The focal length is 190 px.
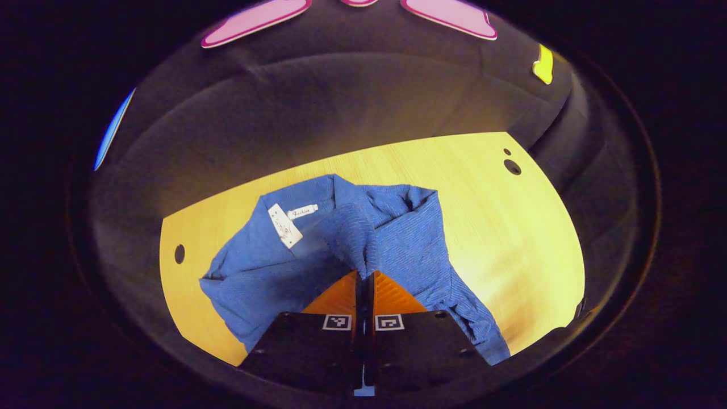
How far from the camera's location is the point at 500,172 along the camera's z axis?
1.126ft

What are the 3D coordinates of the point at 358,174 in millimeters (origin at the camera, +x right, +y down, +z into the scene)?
(-12, -76, 336)

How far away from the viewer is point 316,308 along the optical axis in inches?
3.45

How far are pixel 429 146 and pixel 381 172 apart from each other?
139mm

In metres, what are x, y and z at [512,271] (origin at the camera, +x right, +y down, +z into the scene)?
(0.284, 0.135, 0.241)

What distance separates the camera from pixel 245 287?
0.636ft

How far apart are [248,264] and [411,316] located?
24.5 cm

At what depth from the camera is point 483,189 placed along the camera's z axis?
1.059 feet

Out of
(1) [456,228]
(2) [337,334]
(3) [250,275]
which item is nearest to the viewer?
(2) [337,334]

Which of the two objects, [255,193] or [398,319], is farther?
[255,193]

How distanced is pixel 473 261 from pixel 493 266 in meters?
0.049

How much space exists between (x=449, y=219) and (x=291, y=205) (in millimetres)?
263

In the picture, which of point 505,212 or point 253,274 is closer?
point 253,274

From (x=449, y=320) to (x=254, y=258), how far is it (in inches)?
10.18

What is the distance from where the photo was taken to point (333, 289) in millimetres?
112

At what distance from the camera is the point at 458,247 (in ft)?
0.891

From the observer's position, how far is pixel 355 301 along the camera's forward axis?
0.319 feet

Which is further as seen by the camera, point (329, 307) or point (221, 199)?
point (221, 199)

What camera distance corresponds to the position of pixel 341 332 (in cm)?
6.3

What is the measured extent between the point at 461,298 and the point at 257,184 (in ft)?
1.396

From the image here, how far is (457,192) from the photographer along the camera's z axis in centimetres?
32.0

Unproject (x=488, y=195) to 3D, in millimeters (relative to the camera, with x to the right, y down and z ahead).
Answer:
(260, -35, 316)

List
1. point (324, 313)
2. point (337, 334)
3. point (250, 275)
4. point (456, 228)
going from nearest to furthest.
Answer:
point (337, 334) < point (324, 313) < point (250, 275) < point (456, 228)
